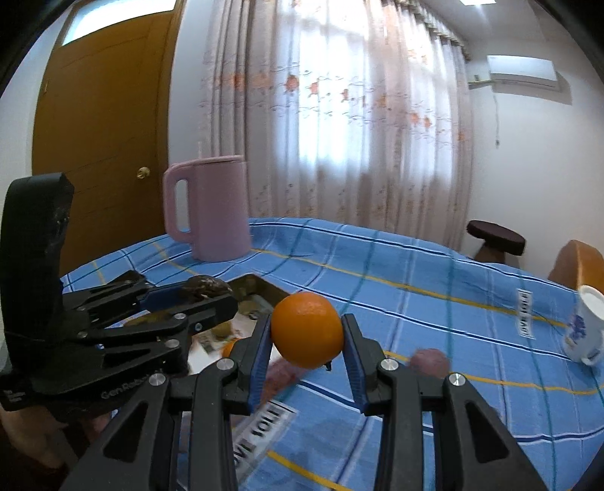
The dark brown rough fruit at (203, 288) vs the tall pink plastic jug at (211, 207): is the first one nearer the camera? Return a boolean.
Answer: True
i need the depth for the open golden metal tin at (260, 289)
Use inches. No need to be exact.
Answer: 13 in.
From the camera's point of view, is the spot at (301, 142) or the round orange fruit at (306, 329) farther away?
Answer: The spot at (301, 142).
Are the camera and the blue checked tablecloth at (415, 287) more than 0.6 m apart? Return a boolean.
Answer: False
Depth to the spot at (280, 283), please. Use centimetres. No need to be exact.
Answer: 38 cm.
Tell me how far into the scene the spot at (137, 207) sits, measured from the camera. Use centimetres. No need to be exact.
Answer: 88 cm.
